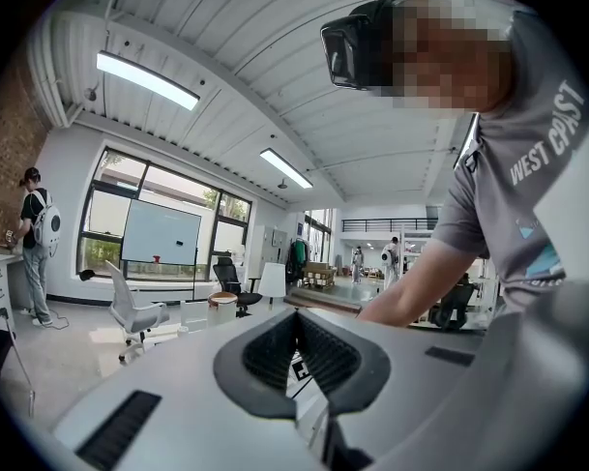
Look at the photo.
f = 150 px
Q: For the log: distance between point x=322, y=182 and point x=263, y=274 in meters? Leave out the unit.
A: 2.92
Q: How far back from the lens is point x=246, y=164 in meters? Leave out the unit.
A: 2.78
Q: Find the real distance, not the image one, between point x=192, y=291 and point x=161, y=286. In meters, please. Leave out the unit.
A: 0.59
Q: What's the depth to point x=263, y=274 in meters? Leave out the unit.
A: 0.80
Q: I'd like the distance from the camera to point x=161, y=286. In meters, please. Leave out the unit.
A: 2.00
